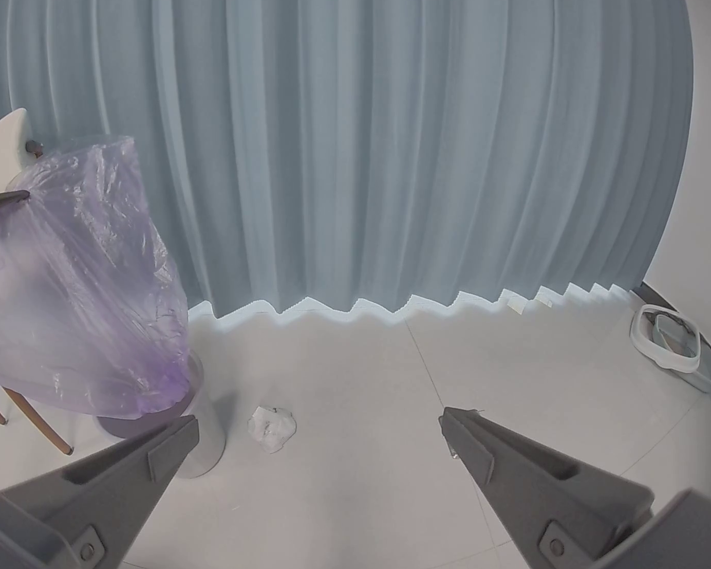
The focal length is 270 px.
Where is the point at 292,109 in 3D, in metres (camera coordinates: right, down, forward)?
(-0.152, -0.449, 0.592)

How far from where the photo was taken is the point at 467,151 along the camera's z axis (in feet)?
2.241

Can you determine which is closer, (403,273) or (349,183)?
(349,183)

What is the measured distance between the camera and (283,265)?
79.4cm

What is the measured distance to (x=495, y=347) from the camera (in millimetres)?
817

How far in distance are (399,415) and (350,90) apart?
794 mm

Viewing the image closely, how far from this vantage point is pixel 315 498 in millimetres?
443

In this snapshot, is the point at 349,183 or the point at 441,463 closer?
the point at 441,463

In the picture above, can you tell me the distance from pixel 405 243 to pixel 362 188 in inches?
8.04

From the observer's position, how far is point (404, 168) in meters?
0.685

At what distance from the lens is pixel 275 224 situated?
703mm

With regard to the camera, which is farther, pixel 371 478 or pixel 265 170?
pixel 265 170

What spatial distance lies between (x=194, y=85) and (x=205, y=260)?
481mm

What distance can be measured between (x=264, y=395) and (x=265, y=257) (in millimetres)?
406

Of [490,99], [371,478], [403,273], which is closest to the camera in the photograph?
[371,478]

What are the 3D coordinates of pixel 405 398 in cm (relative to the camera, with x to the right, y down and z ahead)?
(13.5, 29.6, 66.4)

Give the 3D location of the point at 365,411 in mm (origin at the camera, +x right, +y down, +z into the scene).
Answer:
(29, 317, 629)

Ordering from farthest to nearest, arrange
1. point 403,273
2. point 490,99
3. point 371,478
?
point 403,273 > point 490,99 > point 371,478

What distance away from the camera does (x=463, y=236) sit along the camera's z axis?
81.7 centimetres

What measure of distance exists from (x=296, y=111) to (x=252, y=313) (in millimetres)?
672

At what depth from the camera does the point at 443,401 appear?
0.657 meters

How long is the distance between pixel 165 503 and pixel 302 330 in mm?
621

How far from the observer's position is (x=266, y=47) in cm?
45.6
